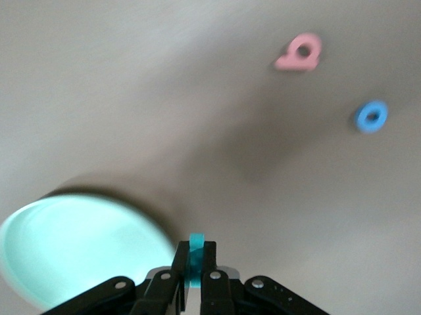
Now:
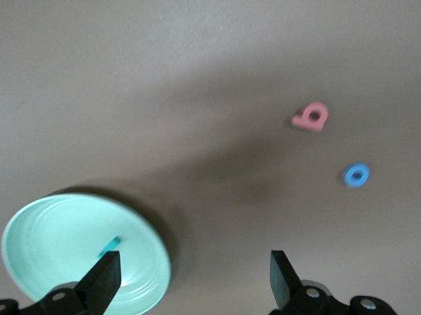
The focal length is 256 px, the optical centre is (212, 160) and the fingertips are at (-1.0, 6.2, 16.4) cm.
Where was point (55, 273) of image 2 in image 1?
[61, 281]
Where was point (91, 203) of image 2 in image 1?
[86, 204]
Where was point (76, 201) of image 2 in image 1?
[70, 203]
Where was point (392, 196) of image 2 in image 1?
out of view
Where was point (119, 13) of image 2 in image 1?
out of view
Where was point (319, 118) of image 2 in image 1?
[311, 54]
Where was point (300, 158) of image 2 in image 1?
[297, 109]
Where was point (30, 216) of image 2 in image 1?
[24, 222]
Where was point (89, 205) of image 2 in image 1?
[85, 206]
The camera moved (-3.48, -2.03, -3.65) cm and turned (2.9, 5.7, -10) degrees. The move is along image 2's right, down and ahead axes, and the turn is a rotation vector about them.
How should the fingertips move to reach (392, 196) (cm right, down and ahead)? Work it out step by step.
In image 1: out of view, so can't triangulate
Depth ≈ 28.6 cm
Right of the camera ≈ 20.4 cm
Down from the camera ≈ 4.1 cm
Offset = (right, down, depth) - fingertips = (20.4, 4.1, 28.6) - (-1.0, 6.2, 16.4) = (21.4, -2.1, 12.2) cm
If I closed now, would that point be between the fingertips? no
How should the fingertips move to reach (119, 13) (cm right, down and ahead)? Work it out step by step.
In image 1: out of view, so can't triangulate
Depth ≈ 22.5 cm
Right of the camera ≈ -8.3 cm
Down from the camera ≈ -13.1 cm
Offset = (right, down, depth) - fingertips = (-8.3, -13.1, 22.5) - (-1.0, 6.2, 16.4) = (-7.3, -19.3, 6.1) cm
If I closed now, would that point be between the fingertips? no
